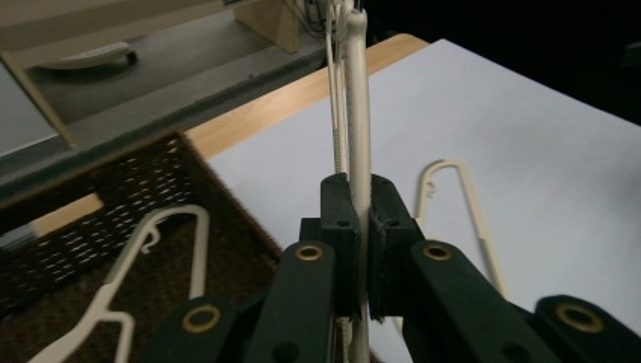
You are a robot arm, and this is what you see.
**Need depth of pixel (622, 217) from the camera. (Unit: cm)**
42.3

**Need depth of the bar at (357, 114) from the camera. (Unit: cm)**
8.5

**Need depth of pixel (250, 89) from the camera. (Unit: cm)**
157.1

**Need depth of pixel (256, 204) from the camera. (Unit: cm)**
41.2

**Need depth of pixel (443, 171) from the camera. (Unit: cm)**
46.4

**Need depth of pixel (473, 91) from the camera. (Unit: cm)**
59.4

